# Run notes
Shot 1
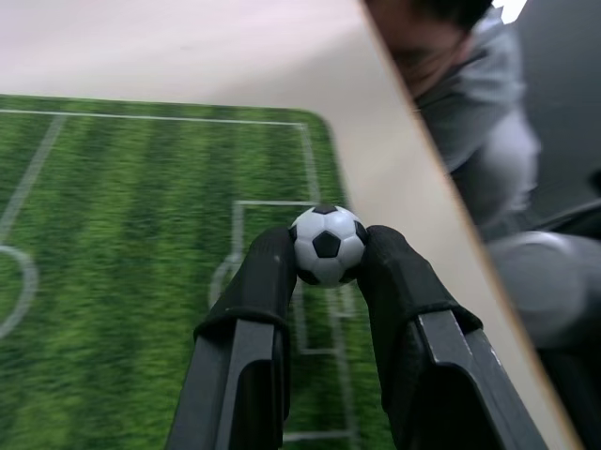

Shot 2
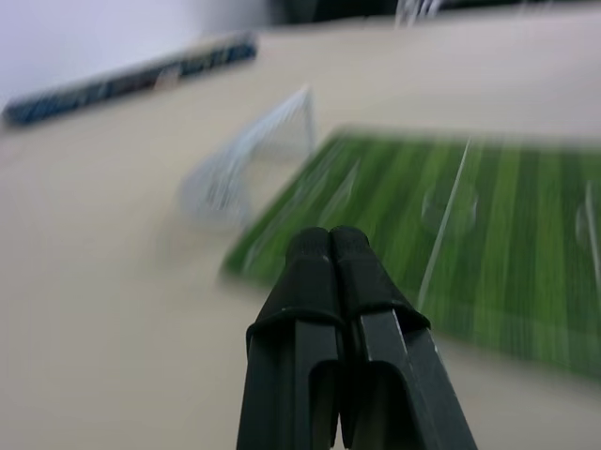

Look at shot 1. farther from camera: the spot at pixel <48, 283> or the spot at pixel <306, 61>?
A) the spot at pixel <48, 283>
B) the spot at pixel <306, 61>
B
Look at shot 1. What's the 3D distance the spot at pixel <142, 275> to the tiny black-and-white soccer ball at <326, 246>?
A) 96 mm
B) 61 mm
B
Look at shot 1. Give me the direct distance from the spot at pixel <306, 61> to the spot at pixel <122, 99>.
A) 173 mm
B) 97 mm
B
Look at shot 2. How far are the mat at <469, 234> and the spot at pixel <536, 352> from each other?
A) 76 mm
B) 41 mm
A
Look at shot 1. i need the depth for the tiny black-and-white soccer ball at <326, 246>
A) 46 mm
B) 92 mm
B
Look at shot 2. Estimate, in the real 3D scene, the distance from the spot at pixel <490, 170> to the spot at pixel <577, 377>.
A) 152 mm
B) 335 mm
A
